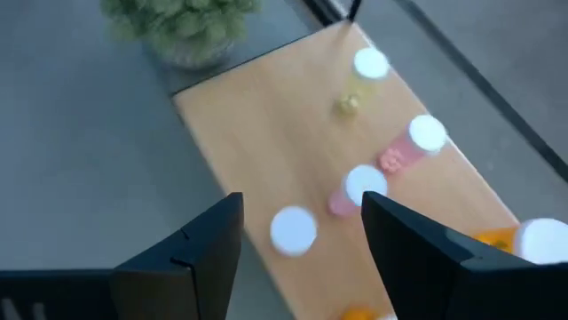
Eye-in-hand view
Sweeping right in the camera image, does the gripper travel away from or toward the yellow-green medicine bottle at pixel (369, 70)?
toward
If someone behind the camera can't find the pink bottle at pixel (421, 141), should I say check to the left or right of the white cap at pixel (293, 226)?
right
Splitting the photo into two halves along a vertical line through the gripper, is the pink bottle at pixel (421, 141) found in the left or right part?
right
